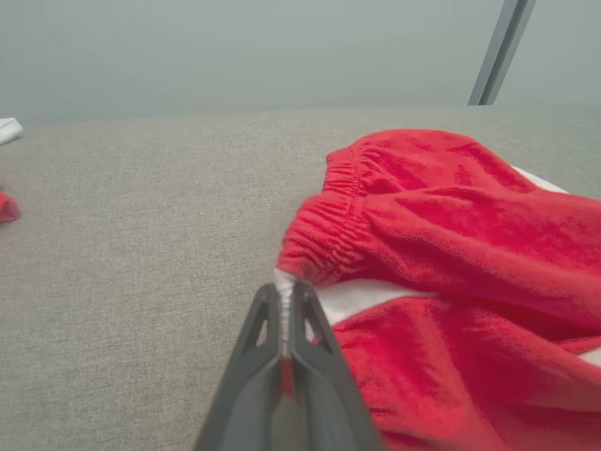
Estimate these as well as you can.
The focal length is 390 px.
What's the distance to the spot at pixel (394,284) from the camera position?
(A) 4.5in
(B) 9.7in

(A) 4.5in

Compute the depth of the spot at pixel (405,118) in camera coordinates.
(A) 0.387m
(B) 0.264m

(A) 0.387m

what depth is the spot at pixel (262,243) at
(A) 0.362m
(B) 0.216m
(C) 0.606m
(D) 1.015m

(B) 0.216m

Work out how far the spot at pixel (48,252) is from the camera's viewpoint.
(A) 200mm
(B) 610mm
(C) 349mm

(A) 200mm

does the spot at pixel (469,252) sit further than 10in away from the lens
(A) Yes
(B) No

(B) No

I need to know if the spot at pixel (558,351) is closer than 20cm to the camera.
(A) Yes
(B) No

(A) Yes

